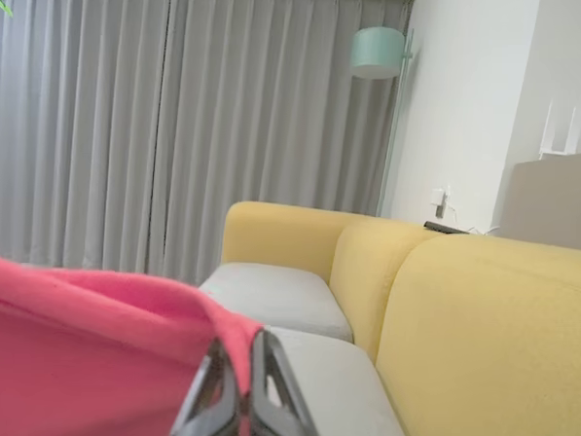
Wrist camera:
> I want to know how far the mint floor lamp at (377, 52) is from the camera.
Roughly 2.85 m.
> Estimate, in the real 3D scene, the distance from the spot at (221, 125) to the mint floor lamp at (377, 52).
Roughly 1.12 m in a straight line.
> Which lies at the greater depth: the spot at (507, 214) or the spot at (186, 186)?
The more distant is the spot at (186, 186).
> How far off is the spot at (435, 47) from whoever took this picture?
2.64 m.
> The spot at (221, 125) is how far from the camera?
The depth is 3.41 m.
